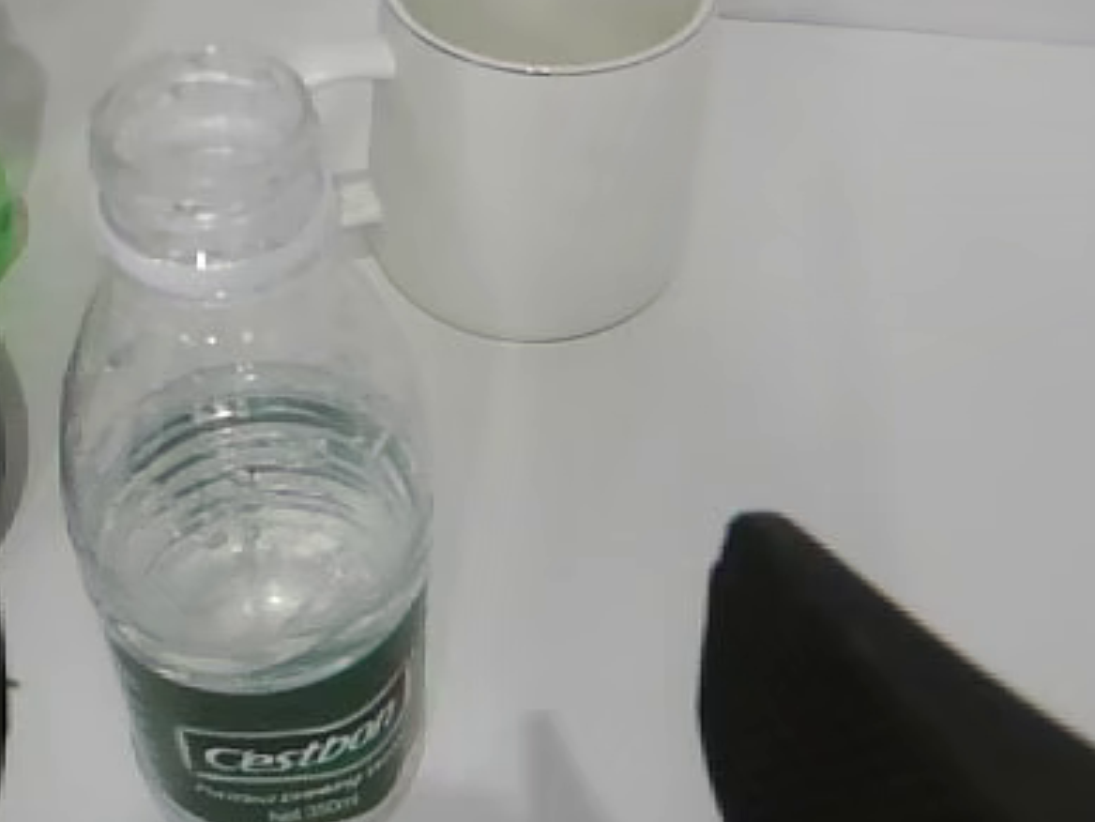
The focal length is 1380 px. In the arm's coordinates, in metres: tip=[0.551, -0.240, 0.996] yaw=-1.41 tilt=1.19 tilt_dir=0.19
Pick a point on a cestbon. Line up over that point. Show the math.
Cestbon: pixel (254, 539)
Going straight down, the gripper lands: below the image
Gap right in the image ≈ -0.017 m
Gap up in the image ≈ 0.046 m
Image right, in the arm's axes = (cos(yaw), sin(yaw)) = (cos(-1.41), sin(-1.41)) = (0.160, -0.987)
Image up, in the arm's axes = (-sin(yaw), cos(yaw)) = (0.987, 0.160)
Move = gap right · image right + gap up · image up = -0.017 · (0.160, -0.987) + 0.046 · (0.987, 0.160) = (0.043, 0.024) m
Goal = tip + move = (0.551, -0.240) + (0.043, 0.024) = (0.594, -0.216) m
Length of the move = √(0.043² + 0.024²) = 0.049 m
Lined up before the move (within 0.02 m)? 0.049 ≥ 0.02, so no
